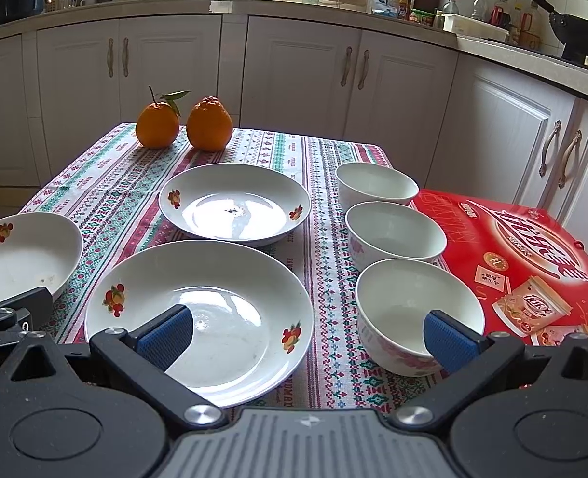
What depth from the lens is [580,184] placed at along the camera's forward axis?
0.597 m

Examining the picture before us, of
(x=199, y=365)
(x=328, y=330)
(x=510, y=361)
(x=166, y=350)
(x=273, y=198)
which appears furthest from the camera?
(x=273, y=198)

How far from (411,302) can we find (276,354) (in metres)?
0.133

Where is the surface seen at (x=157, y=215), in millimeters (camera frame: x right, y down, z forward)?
(-169, -28, 421)

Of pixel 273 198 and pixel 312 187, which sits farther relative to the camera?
pixel 312 187

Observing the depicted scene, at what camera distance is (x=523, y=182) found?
2.565ft

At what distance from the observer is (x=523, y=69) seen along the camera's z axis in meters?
0.701

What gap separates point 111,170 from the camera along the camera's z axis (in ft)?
1.673

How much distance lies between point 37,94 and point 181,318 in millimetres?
1481

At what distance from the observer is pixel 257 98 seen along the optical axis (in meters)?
1.179

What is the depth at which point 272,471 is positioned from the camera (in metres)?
0.045

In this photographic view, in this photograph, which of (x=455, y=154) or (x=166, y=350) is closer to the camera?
(x=166, y=350)

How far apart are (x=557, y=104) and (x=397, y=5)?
1058mm

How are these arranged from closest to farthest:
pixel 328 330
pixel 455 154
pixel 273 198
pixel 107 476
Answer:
1. pixel 107 476
2. pixel 328 330
3. pixel 273 198
4. pixel 455 154

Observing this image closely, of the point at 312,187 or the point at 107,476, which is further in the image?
the point at 312,187

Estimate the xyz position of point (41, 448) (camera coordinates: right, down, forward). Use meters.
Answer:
(-0.042, 0.034, 0.040)

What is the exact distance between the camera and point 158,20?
98.2 centimetres

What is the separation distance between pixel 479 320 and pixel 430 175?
1205 mm

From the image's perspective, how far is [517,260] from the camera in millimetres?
452

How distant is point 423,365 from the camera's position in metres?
0.236

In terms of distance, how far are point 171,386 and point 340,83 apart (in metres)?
1.246

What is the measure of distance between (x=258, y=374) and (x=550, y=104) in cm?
86.5

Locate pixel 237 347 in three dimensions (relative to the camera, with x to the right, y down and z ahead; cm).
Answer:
(-4.6, 8.7, 27.8)
